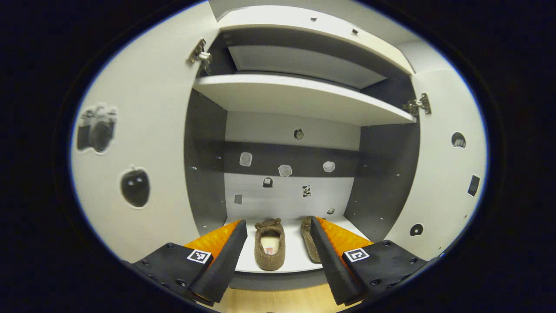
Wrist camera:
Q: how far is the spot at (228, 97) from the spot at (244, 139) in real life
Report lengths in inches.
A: 8.7 inches.
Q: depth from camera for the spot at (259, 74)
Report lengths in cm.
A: 44.0 centimeters.
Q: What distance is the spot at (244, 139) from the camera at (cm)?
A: 47.9 centimeters.
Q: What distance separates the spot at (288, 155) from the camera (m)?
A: 0.506 meters.
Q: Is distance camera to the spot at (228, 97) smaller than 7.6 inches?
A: No.
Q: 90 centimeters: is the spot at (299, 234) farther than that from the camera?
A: No.
